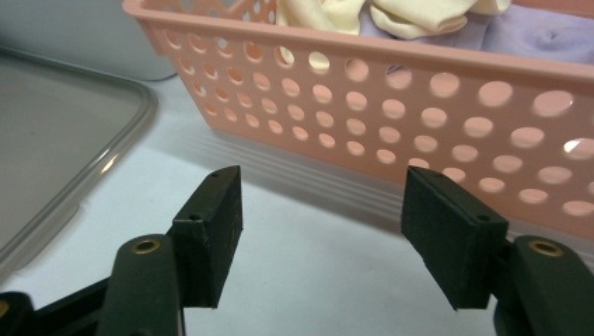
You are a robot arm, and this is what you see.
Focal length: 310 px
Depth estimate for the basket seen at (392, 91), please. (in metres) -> about 0.111 metres
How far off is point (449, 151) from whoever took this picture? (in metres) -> about 0.123 metres
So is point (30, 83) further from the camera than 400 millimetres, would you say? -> no
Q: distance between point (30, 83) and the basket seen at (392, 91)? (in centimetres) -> about 31.2 centimetres
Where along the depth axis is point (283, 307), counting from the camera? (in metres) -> about 0.130 metres
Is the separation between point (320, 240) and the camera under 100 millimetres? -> no
